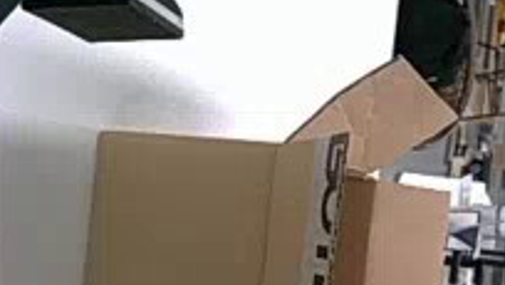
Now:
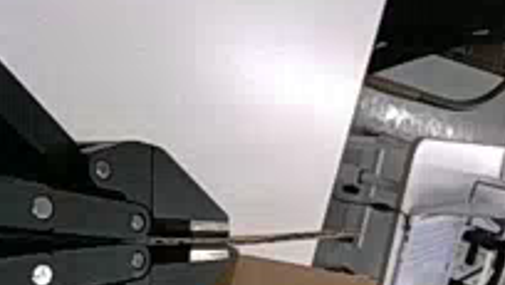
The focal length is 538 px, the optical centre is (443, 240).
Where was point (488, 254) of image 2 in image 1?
[468, 271]
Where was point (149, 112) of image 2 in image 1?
[286, 132]
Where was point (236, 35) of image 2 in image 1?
[322, 78]
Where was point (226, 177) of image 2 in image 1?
hidden
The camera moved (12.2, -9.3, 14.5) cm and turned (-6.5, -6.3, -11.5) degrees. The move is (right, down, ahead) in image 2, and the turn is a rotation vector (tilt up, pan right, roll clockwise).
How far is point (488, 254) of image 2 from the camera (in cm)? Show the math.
Match in image 1: (468, 271)
Lens distortion: small
Corrected for the turn = (468, 271) rotated by (6.5, 6.3, 11.5) degrees = (527, 221)
Disparity in x = 527 − 488 = 39 px
Pixels from centre = 527 − 443 = 84 px
Depth = (focal length × move right − pixels from centre × move ahead) ÷ disparity = (538 × 12.2 − 84 × 14.5) ÷ 39 = (6563.6 − 1218) ÷ 39 = 5345.6 ÷ 39 = 137.1 cm
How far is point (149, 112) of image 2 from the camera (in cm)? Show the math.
Match in image 1: (286, 132)
Lens distortion: small
Corrected for the turn = (286, 132) rotated by (6.5, 6.3, 11.5) degrees = (375, 47)
Disparity in x = 375 − 149 = 226 px
Pixels from centre = 375 − 443 = -68 px
Depth = (focal length × move right − pixels from centre × move ahead) ÷ disparity = (538 × 12.2 − (-68) × 14.5) ÷ 226 = (6563.6 − (-986)) ÷ 226 = 7549.6 ÷ 226 = 33.4 cm
